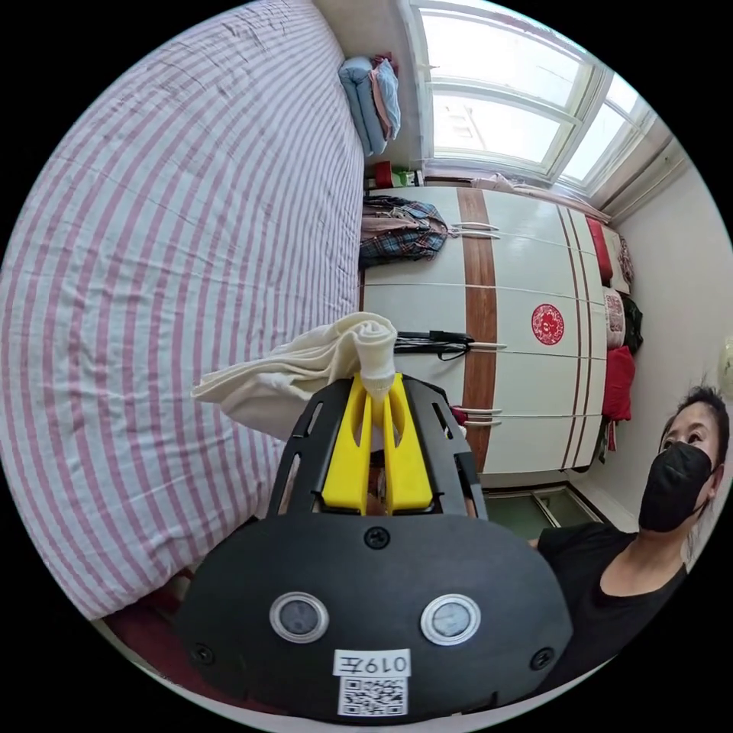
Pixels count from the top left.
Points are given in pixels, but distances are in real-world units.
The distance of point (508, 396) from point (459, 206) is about 2.09m.
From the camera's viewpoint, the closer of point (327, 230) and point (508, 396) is point (327, 230).
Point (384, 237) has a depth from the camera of 1.74m.
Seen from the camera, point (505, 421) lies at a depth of 1.86m.
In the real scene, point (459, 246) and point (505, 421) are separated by 1.82m, point to point.
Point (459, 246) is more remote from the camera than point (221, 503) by 1.52m.
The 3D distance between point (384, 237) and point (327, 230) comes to 1.14m.
